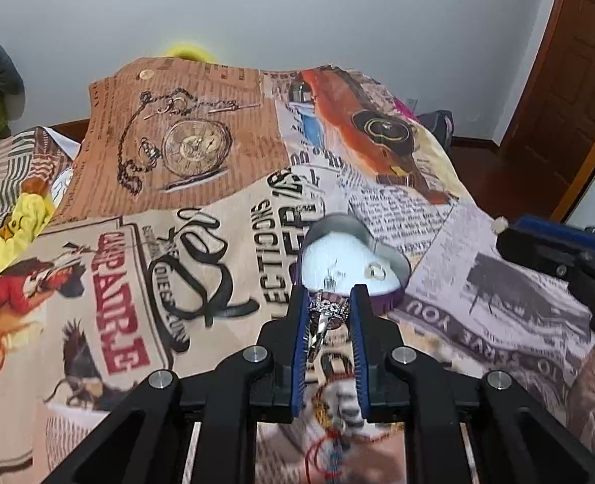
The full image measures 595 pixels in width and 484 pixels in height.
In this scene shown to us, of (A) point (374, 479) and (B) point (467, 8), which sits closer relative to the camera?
(A) point (374, 479)

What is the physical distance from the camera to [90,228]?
1.226 feet

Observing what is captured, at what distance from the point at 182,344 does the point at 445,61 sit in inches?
70.84

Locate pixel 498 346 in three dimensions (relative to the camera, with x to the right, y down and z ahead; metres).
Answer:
(0.175, 0.098, 0.224)

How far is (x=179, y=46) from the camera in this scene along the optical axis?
107.2 cm

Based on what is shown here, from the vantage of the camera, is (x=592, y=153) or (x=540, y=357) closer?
(x=540, y=357)

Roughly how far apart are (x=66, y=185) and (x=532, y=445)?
692 millimetres

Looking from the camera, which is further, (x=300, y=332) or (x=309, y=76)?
(x=309, y=76)

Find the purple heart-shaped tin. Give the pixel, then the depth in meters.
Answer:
(356,265), 0.267 meters

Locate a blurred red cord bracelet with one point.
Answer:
(326, 468)

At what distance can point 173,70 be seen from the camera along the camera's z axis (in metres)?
0.552

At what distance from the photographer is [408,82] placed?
1.441 metres

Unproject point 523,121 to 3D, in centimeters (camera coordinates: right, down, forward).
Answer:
(147.6, -77.7, 154.2)

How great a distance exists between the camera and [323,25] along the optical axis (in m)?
1.142

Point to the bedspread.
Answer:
(78,296)

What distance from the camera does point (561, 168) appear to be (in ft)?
4.330

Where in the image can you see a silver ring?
[326, 313]

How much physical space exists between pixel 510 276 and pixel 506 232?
0.211m

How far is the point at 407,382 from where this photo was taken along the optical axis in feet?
0.232

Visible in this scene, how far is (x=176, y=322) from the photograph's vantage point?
0.248m

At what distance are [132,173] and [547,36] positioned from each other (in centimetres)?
223.6
